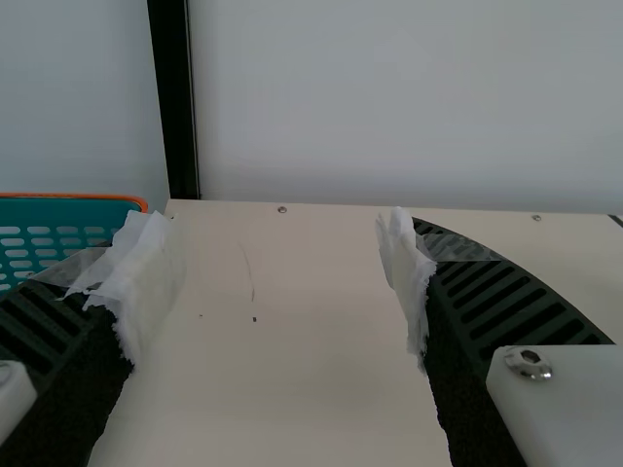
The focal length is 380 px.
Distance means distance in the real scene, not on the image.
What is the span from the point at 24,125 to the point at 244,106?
1.033 ft

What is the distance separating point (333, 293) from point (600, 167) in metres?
0.545

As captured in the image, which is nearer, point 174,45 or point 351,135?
point 174,45

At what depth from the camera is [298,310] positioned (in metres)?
0.446

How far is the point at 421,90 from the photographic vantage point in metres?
0.556

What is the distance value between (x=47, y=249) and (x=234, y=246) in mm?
250

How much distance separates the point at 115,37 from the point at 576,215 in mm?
779

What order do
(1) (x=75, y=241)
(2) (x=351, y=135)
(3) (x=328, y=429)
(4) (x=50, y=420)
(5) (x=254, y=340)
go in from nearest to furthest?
1. (4) (x=50, y=420)
2. (3) (x=328, y=429)
3. (5) (x=254, y=340)
4. (1) (x=75, y=241)
5. (2) (x=351, y=135)

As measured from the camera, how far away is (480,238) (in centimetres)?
59.2

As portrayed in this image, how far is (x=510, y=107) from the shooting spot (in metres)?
0.580

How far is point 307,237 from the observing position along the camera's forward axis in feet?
1.790

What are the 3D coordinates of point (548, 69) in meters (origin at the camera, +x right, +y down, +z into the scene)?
(0.345, -0.230, 0.547)

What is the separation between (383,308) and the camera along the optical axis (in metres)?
0.465

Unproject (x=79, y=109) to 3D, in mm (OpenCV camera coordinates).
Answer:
(-328, -167, 532)

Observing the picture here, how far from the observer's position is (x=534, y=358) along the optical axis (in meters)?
0.067

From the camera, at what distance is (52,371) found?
2.86 inches

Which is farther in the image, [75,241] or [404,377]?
[75,241]
